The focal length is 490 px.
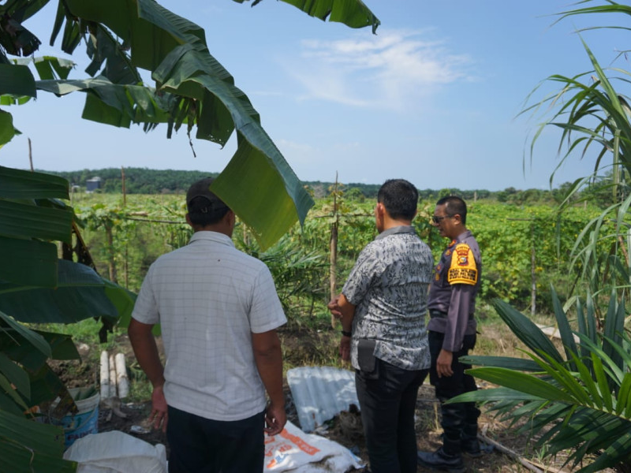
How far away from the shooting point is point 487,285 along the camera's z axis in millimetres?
8867

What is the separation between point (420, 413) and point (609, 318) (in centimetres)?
252

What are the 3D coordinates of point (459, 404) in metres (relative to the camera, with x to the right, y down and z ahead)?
(0.96, 1.12, 3.28)

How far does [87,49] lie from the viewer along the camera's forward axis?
3.40m

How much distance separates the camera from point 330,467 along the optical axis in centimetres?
312

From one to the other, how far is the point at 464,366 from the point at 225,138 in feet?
7.79

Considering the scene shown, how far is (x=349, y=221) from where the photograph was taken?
6.47m

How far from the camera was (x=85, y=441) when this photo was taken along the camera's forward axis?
2.57 meters

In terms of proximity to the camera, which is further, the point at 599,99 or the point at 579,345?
the point at 599,99

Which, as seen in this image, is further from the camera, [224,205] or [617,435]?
[224,205]

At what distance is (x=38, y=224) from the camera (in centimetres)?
154

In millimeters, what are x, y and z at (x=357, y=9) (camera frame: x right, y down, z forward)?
(238, -1282, 2764)

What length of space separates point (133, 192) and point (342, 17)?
3651 centimetres

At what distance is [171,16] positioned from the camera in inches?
80.8

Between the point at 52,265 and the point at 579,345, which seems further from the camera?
the point at 579,345

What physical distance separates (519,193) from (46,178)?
1686 inches

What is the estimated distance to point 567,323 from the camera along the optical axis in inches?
82.6

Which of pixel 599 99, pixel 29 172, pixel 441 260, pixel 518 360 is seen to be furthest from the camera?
pixel 441 260

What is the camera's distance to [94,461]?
8.14 feet

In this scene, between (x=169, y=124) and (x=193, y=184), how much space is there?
1.96 ft

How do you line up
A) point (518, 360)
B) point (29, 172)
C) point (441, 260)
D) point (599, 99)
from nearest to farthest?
point (29, 172), point (518, 360), point (599, 99), point (441, 260)

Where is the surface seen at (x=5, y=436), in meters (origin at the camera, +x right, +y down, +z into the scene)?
(-0.70, 0.45, 1.09)

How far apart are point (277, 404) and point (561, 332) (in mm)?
1289
